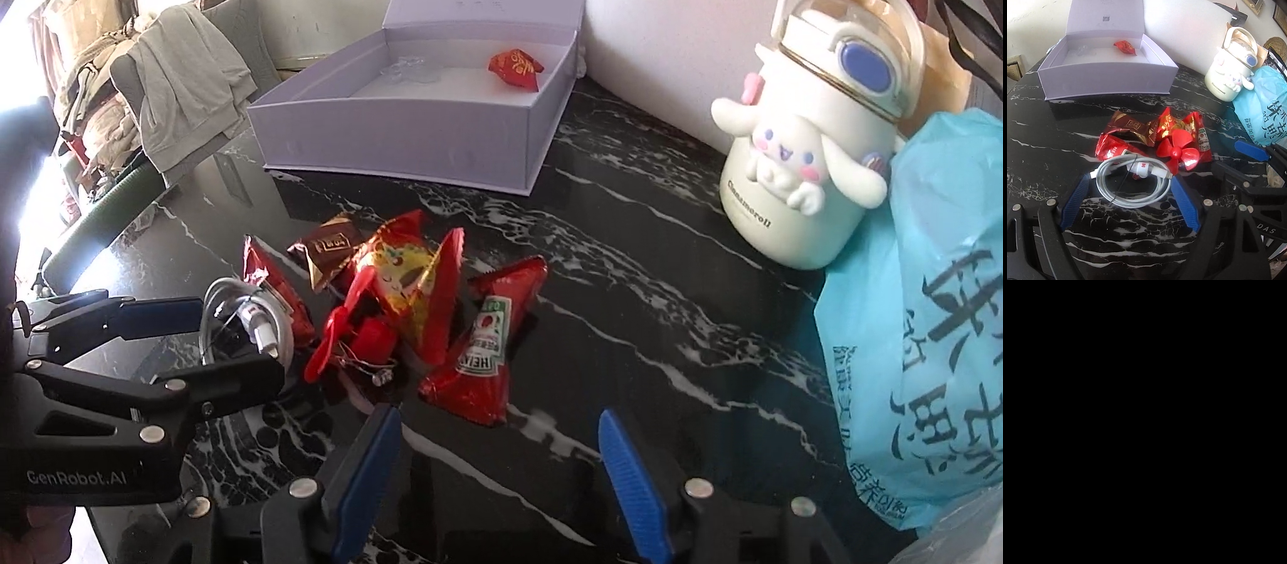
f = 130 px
[INFO] closest between the open box at (1111, 84) and point (1165, 92): The open box at (1111, 84).
[INFO] point (1054, 59) z distance from camera: 17.4 cm.
[INFO] point (1184, 134) camera range: 14.6 cm.
[INFO] point (1066, 93) distance to camera: 17.2 cm.
[INFO] depth of point (1090, 91): 18.5 cm.
[INFO] point (1107, 87) camera distance: 18.9 cm.
